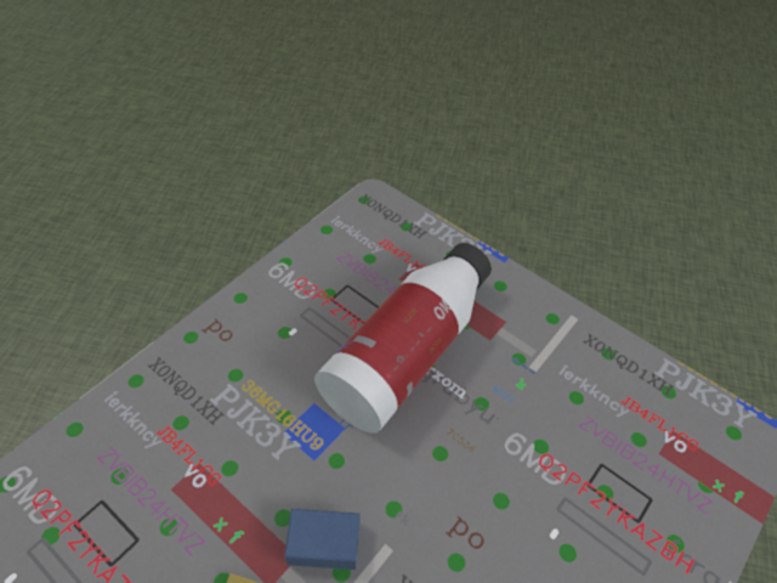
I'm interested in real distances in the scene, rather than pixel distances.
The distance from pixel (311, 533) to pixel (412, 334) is 117 mm.
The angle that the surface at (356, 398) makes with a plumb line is 1°.
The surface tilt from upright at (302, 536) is 90°.
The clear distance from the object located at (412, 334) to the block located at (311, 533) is 46 mm.
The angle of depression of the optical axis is 52°.
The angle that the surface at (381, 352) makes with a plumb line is 81°.
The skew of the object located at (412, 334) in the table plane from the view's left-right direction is 54°.
